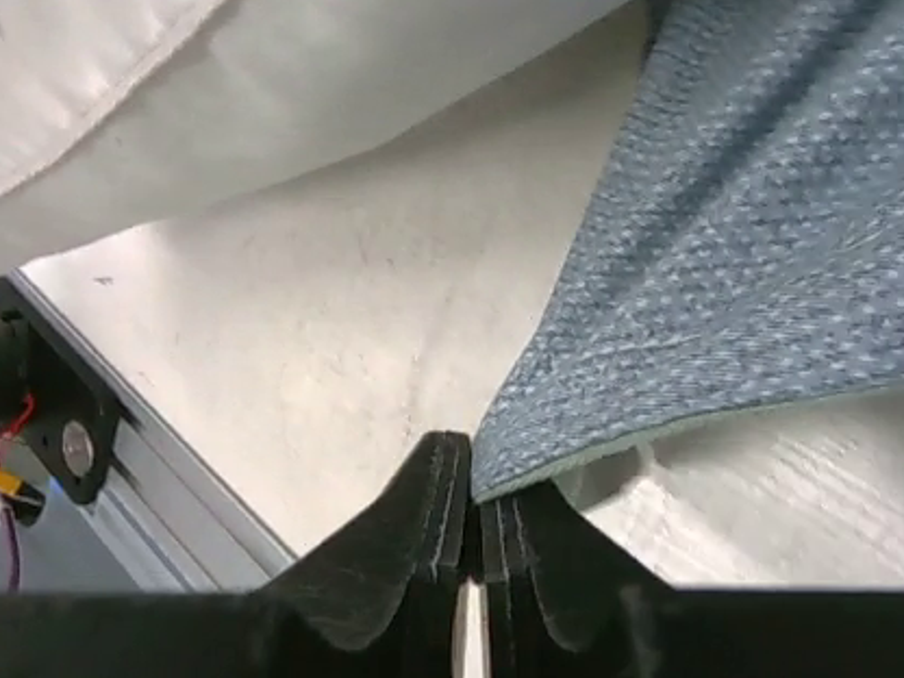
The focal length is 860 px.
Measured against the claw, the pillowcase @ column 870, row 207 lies right.
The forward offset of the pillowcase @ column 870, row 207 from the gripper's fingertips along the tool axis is 3.0cm.
